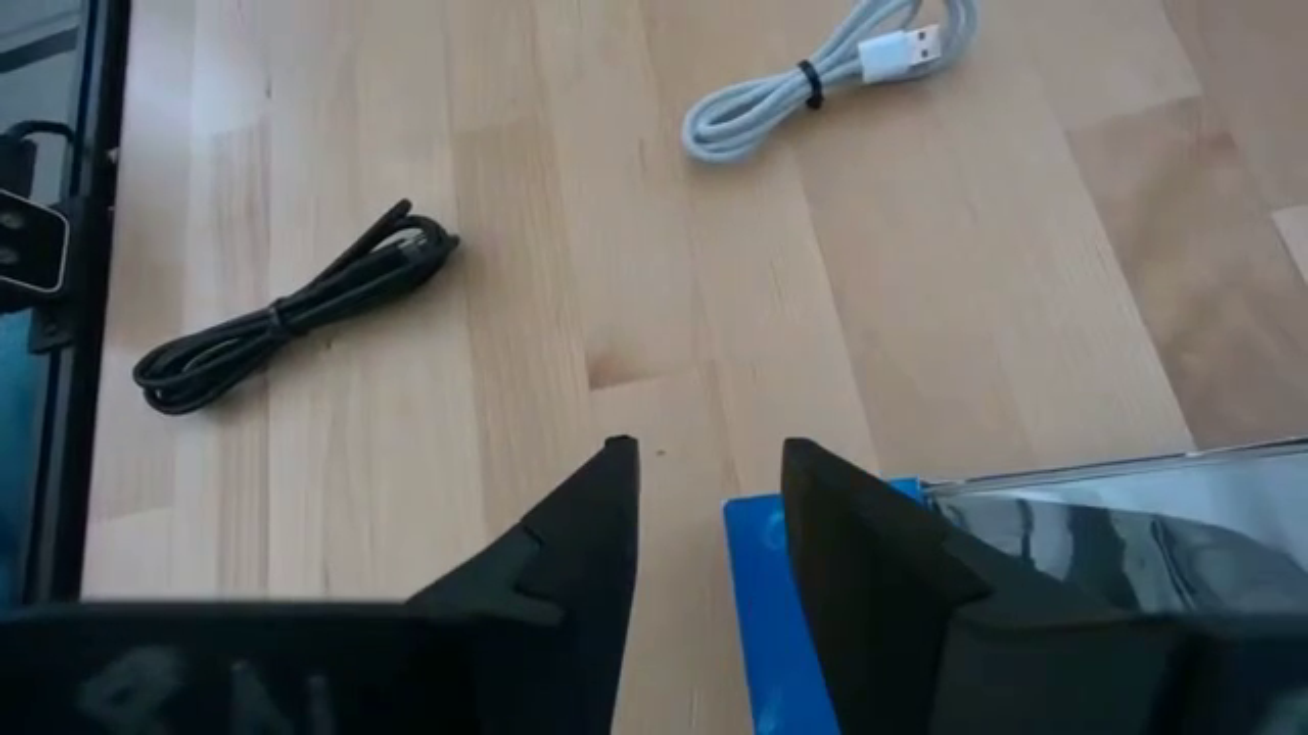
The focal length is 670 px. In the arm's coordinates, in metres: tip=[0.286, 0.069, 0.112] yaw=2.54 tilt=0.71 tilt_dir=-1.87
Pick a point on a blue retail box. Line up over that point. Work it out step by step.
Blue retail box: pixel (771, 613)
Spot straight below the gripper: (752, 512)
Error right in the image ≈ 0.004 m
Error up in the image ≈ -0.022 m
Image right, in the arm's axes = (cos(yaw), sin(yaw)) = (cos(2.54), sin(2.54)) = (-0.824, 0.566)
Image up, in the arm's axes = (-sin(yaw), cos(yaw)) = (-0.566, -0.824)
Move = error right × image right + error up × image up = 0.004 × (-0.824, 0.566) + (-0.022) × (-0.566, -0.824) = (0.009, 0.020) m
New position = tip + move = (0.286, 0.069) + (0.009, 0.020) = (0.295, 0.089) m
Distance to move = √(0.009² + 0.020²) = 0.022 m
Lined up before the move (within 0.02 m)? 0.022 ≥ 0.02, so no
